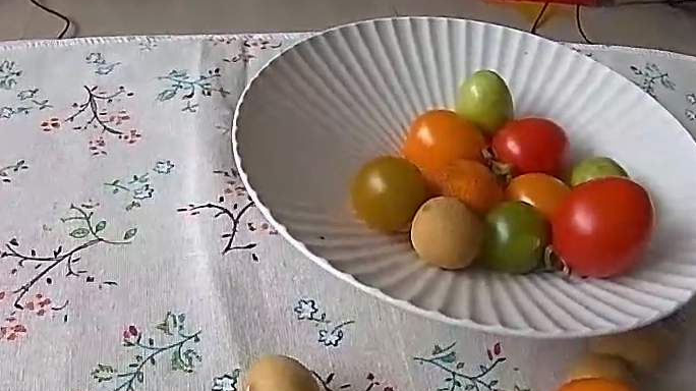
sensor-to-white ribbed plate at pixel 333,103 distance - 33.9 cm.
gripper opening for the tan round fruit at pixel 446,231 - 2.7 cm.
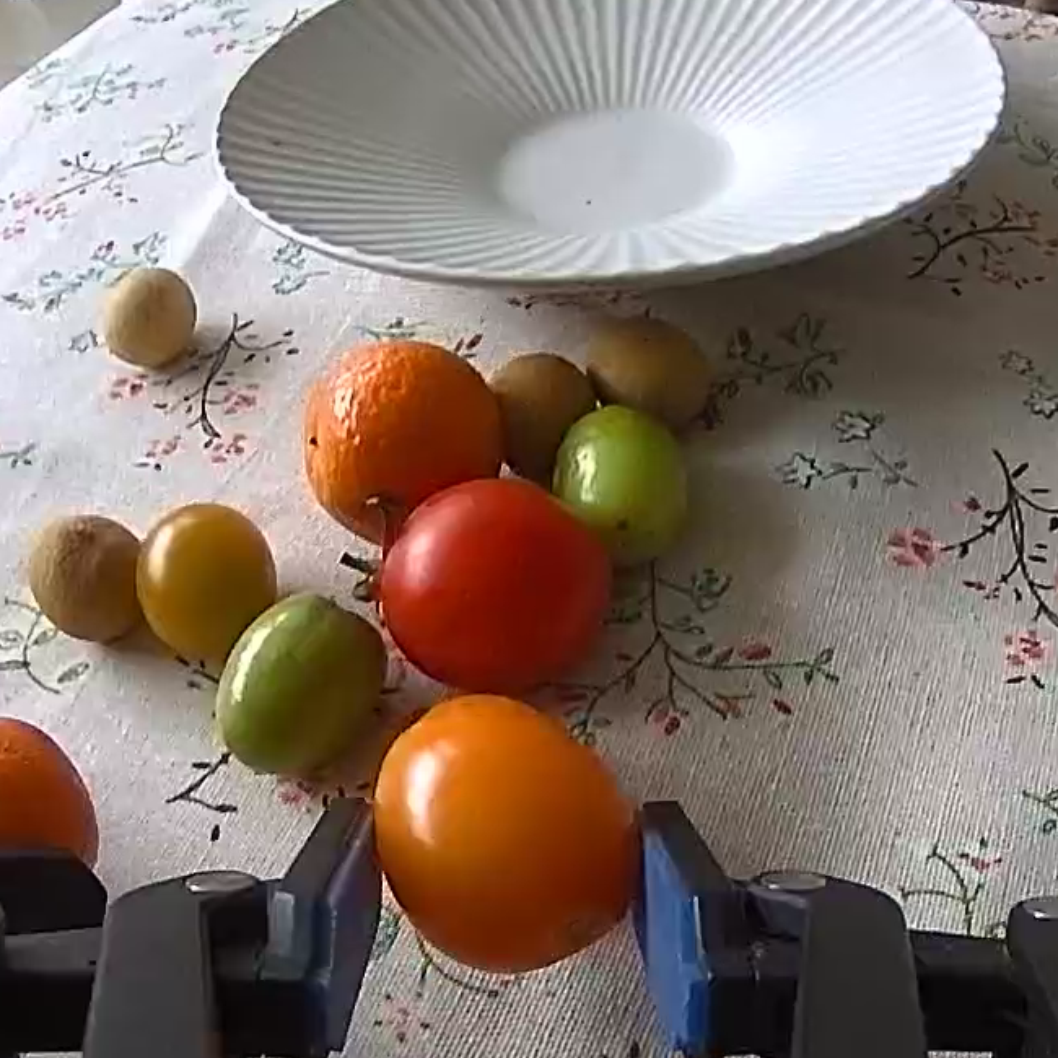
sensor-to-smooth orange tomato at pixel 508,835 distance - 13.4 cm.
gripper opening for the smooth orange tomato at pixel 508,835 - 2.9 cm.
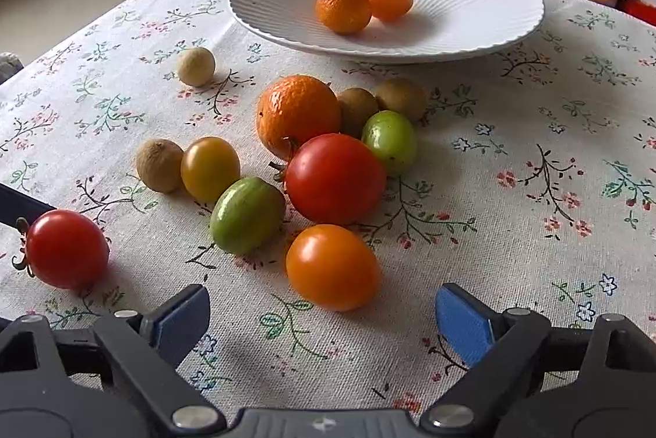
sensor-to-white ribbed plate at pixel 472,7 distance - 27.4 cm.
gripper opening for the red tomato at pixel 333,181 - 3.8 cm.
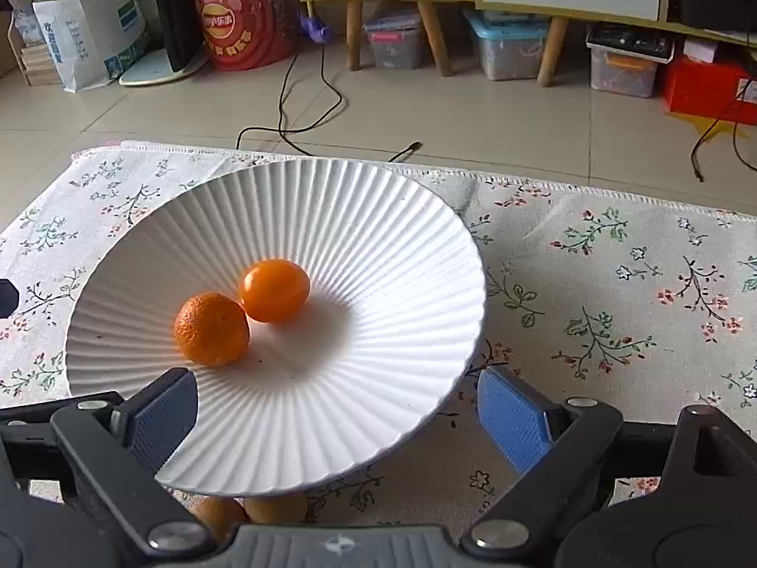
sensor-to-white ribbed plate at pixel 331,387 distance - 24.8 cm.
